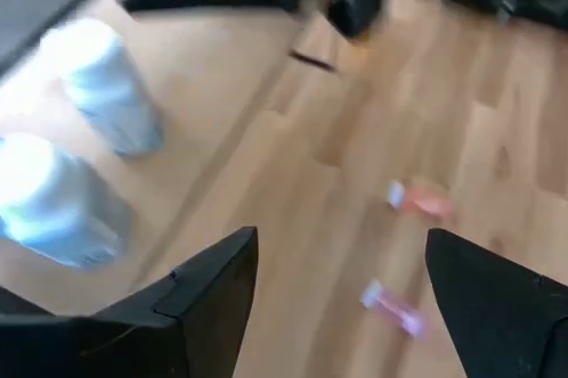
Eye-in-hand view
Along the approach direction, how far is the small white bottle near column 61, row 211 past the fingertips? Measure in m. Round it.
Roughly 0.07 m ahead of the tips.
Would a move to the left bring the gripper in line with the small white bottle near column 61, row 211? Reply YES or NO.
YES
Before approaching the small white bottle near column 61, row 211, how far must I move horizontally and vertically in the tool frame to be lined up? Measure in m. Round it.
It's 0.14 m left and 0.02 m down.
